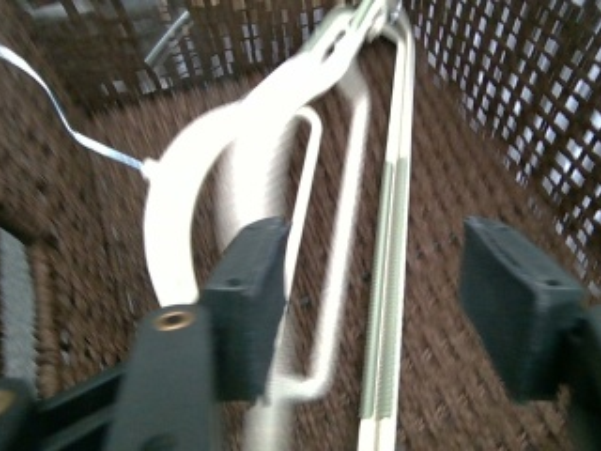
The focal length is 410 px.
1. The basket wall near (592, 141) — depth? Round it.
The z-distance from the camera to the basket wall near (592, 141) is 8 in.
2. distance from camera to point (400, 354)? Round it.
The depth at point (400, 354) is 8 in.
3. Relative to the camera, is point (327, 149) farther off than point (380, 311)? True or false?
true
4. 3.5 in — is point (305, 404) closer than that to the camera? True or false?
false
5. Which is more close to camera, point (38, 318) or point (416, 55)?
Out of point (38, 318) and point (416, 55), closest to the camera is point (38, 318).
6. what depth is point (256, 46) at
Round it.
Looking through the camera, point (256, 46) is about 12 in away.
